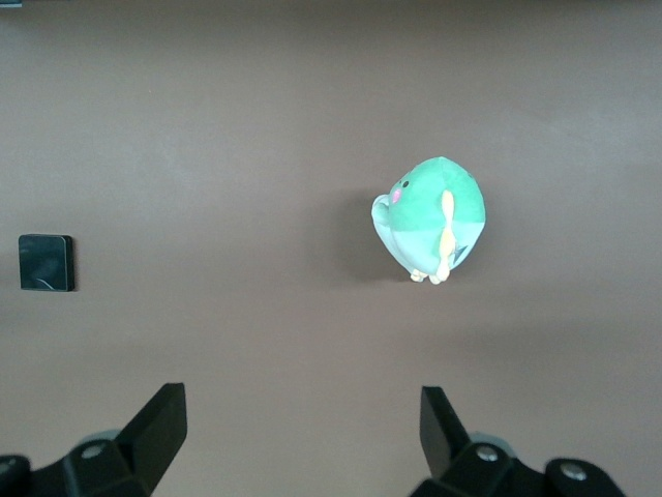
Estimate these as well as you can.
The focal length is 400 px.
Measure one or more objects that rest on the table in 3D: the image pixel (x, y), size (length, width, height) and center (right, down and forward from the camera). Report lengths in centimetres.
green plush toy: [430, 221]; [11.8, 11.1, 18.2]; [11.3, -3.6, 49.3] cm

